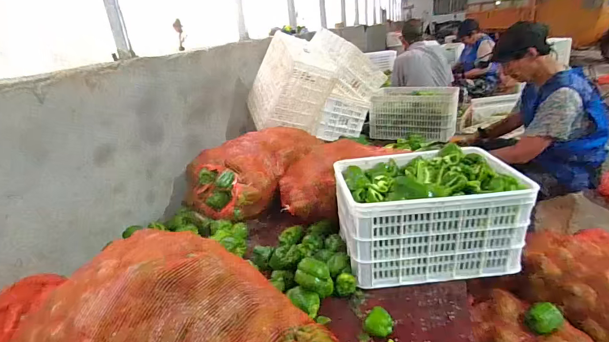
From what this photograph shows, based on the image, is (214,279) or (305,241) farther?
(305,241)

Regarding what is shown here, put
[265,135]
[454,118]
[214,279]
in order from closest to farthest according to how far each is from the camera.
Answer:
[214,279], [265,135], [454,118]

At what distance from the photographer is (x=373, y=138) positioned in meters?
2.040

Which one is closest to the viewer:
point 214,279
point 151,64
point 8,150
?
point 214,279

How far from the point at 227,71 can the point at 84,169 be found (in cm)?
91.6

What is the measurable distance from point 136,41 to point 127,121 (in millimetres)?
541

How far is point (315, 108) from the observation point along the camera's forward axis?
5.950 feet

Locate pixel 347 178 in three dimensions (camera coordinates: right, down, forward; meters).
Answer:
(0.136, 0.023, 1.086)

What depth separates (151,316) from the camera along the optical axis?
68.5 centimetres

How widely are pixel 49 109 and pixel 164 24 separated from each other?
0.890 metres

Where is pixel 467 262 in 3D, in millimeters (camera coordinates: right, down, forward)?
(469, 263, 994)

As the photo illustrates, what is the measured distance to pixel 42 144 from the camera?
1.007m

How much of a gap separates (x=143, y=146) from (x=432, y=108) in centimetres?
148.7

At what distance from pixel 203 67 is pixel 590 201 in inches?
82.95

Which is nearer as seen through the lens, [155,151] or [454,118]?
[155,151]

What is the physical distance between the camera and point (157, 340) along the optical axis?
0.665m

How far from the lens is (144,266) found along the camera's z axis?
2.408 ft

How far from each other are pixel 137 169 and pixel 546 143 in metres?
1.573

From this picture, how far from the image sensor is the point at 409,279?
0.997 m

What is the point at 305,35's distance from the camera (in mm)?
2595

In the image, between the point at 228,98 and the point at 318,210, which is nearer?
the point at 318,210

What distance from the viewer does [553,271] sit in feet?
3.496

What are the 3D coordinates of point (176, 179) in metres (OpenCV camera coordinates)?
(-0.554, 0.035, 1.507)
